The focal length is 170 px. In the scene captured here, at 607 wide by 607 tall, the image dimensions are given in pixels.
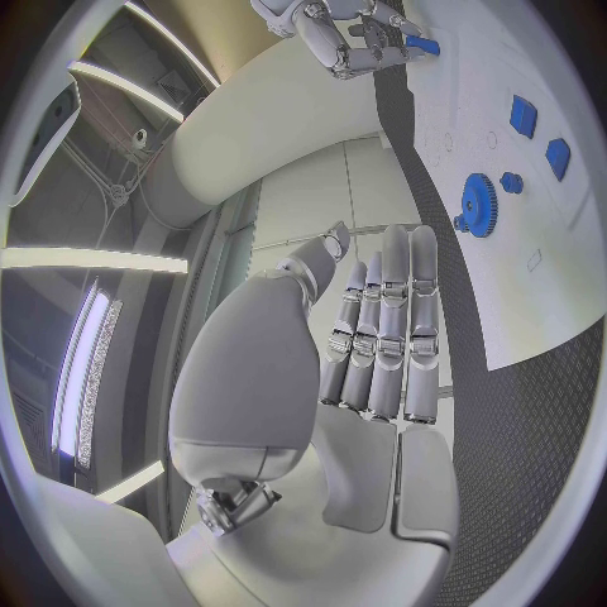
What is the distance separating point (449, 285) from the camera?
269mm

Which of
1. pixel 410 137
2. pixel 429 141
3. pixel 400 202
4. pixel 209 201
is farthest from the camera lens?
pixel 209 201

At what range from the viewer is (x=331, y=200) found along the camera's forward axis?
1215 mm

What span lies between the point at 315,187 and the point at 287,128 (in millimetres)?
447

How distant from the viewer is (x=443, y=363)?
0.761 meters

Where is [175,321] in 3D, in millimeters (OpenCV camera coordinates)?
(-1433, 142, 1567)

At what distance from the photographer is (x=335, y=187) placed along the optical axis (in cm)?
122.1

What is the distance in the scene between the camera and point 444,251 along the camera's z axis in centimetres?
26.9

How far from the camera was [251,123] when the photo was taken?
911 millimetres

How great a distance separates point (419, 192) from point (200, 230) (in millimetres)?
2032

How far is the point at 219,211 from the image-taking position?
176.5 cm

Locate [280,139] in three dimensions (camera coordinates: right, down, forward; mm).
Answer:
(-187, -957, 1018)

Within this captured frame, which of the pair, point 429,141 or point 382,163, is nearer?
point 429,141

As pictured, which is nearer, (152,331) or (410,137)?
(410,137)

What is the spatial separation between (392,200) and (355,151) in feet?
1.723

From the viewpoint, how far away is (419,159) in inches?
11.09

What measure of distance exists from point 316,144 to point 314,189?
0.298 meters
